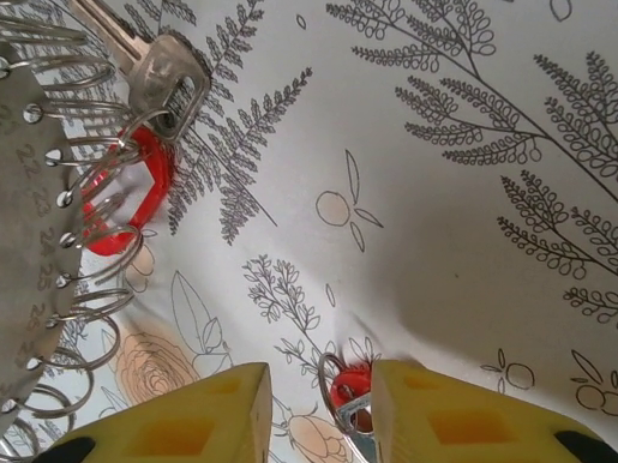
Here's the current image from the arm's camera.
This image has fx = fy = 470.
**With image rows numbered from the top starting at zero, is the row number of the wallpaper smaller than that of the key at (156, 68)? Return JSON.**
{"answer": "no"}

**Should I advise someone starting from the key at (156, 68) to search to the right in the image for the wallpaper? Return JSON.**
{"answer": "yes"}

**Would the horizontal pixel coordinate of the centre be smaller than that of the wallpaper? Return JSON.**
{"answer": "yes"}

